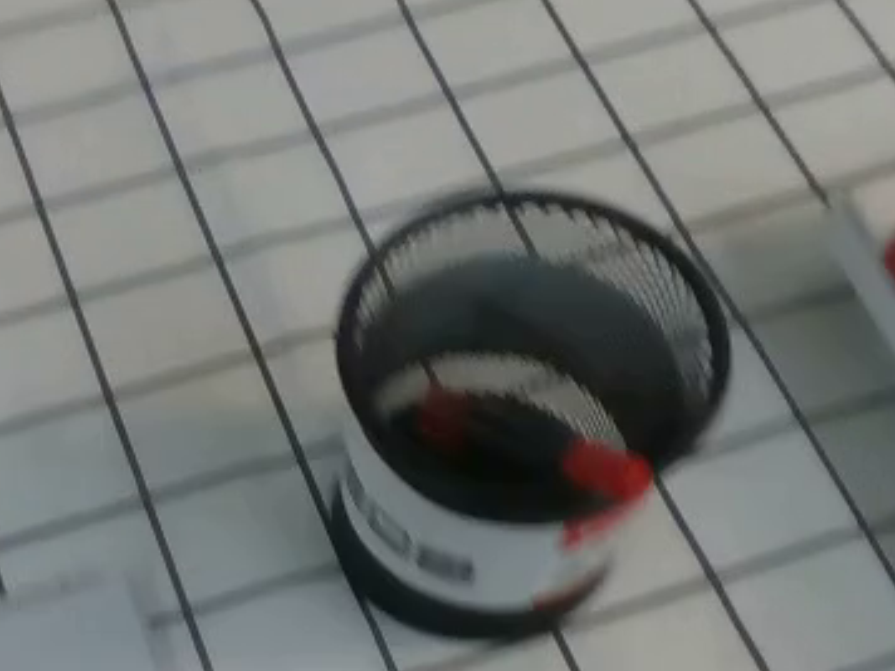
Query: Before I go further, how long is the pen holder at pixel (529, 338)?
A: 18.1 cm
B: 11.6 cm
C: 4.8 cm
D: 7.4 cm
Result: B
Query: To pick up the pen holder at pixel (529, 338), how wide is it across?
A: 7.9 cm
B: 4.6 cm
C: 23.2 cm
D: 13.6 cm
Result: A
